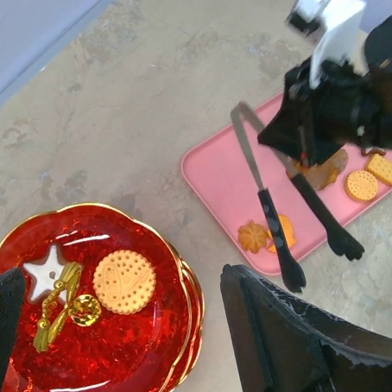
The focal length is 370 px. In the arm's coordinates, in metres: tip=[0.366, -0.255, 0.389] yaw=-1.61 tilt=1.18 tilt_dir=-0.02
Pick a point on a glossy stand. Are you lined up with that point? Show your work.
Glossy stand: at (140, 345)
Going straight down, the gripper lands at: (142, 306)
Offset right in the picture ≈ -0.002 m
Offset up in the picture ≈ -0.027 m
Picture right, in the arm's axes = (cos(yaw), sin(yaw)) = (cos(-1.61), sin(-1.61)) = (-0.039, -0.999)
Picture up, in the arm's axes = (-sin(yaw), cos(yaw)) = (0.999, -0.039)
Move = offset right × picture right + offset up × picture up = -0.002 × (-0.039, -0.999) + (-0.027) × (0.999, -0.039) = (-0.027, 0.003) m
Goal = tip + move = (0.366, -0.255) + (-0.027, 0.003) = (0.339, -0.252) m
Distance to move = √((-0.027)² + 0.003²) = 0.027 m
Lined up (within 0.02 m)? 0.027 ≥ 0.02, so no
